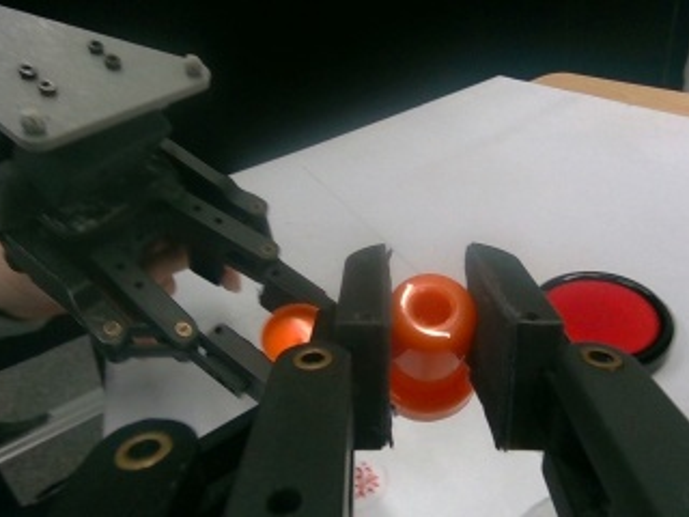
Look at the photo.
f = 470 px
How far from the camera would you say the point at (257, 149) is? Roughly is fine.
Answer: approx. 69 cm
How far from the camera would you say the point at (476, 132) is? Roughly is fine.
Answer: approx. 46 cm
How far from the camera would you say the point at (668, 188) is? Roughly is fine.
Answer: approx. 31 cm
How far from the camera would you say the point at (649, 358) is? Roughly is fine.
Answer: approx. 19 cm
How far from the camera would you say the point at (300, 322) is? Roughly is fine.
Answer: approx. 18 cm
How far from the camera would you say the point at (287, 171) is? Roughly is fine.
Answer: approx. 49 cm
